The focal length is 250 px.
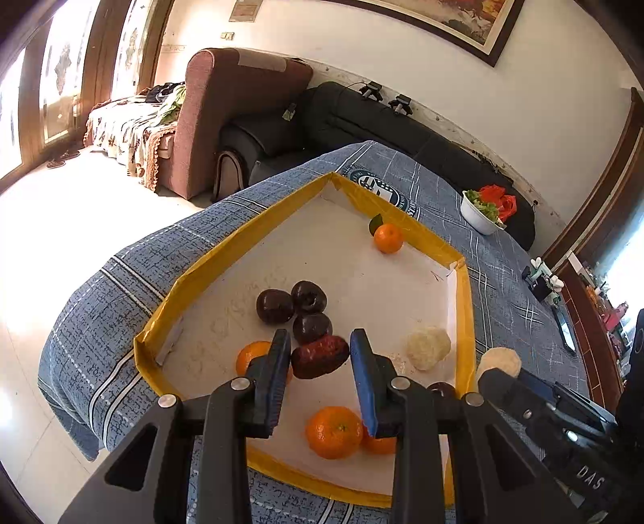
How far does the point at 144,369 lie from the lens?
9.3 cm

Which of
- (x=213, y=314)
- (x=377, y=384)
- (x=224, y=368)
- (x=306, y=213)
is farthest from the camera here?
(x=306, y=213)

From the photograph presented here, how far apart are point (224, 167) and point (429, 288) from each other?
1.33 metres

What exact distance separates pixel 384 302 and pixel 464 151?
5.301 feet

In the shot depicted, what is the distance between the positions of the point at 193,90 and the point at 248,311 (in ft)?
4.13

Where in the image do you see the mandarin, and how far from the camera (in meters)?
[334,432], 0.120 meters

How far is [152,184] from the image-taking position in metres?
1.24

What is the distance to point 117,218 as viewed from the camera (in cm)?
103.8

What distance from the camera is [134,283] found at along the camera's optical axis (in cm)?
15.0

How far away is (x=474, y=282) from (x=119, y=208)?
5.532 feet

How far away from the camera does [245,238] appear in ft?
0.65

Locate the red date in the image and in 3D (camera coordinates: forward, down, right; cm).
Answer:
(319, 356), at (10.6, 3.8, -0.1)

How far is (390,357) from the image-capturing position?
8.09 inches

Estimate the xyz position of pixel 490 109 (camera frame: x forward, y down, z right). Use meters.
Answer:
(1.135, -1.117, 1.170)

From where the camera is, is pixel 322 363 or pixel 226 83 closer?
pixel 322 363

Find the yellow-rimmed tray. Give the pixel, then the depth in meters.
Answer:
[226, 258], 0.180 meters

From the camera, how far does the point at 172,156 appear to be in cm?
113.3

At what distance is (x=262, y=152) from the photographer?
1143mm

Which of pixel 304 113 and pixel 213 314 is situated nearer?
pixel 213 314

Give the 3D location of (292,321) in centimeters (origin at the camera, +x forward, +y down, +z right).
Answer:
(18.9, 3.8, -2.2)
